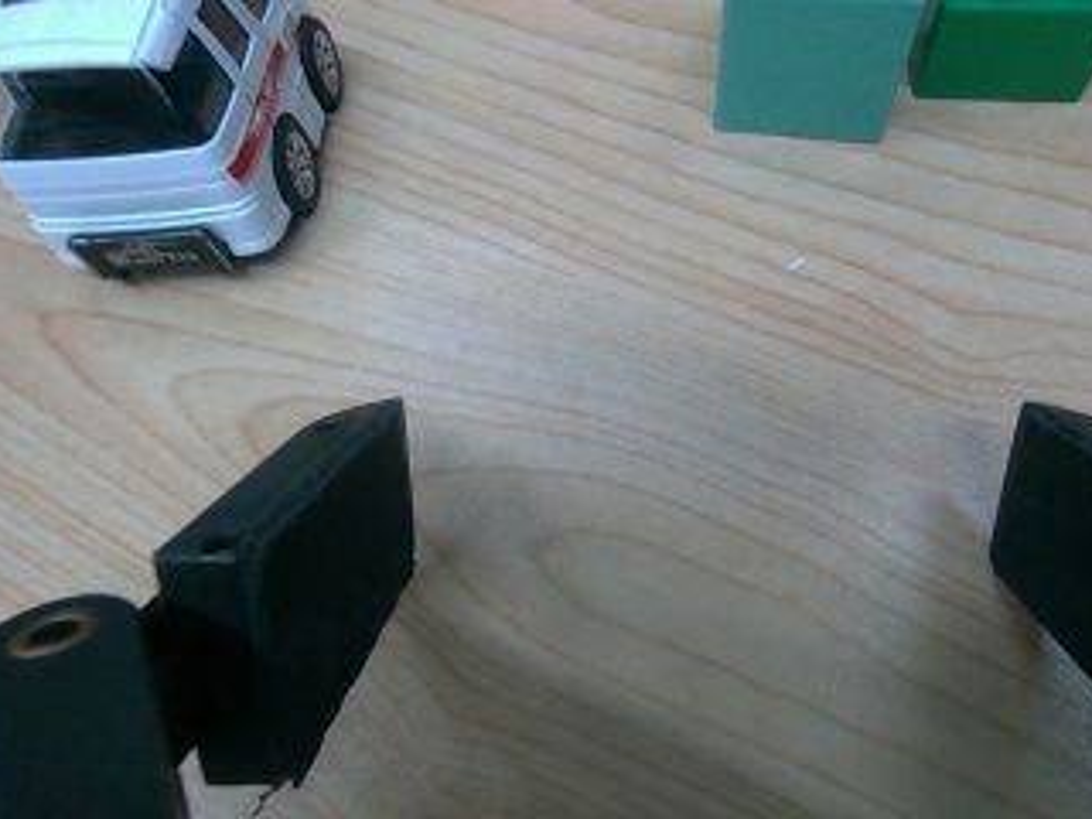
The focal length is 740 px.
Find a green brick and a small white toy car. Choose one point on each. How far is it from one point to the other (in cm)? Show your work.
Green brick: at (813, 52), depth ≈ 12.5 cm
Small white toy car: at (151, 100), depth ≈ 10.5 cm
Offset in the image plane ≈ 10.1 cm
Depth offset = 12.5 − 10.5 = 2.0 cm
Total distance = √(offset in the image plane² + depth offset²) = √(10.1² + 2.0²) = 10.3 cm
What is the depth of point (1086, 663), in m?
0.074
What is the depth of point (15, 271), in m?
0.132
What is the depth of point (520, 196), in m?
0.136
